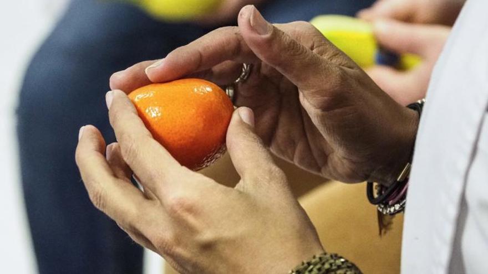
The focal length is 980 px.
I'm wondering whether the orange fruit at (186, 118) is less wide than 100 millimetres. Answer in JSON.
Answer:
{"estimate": true}
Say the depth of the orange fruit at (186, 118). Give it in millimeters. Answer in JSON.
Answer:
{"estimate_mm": 572}
